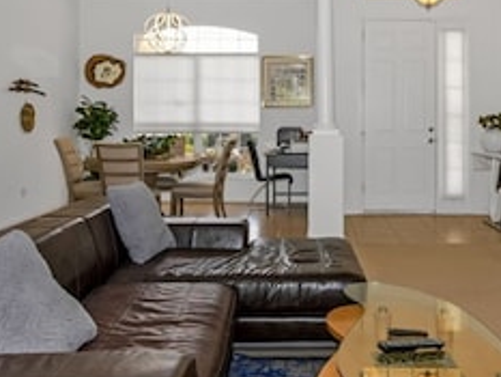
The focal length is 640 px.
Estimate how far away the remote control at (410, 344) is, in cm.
227.7
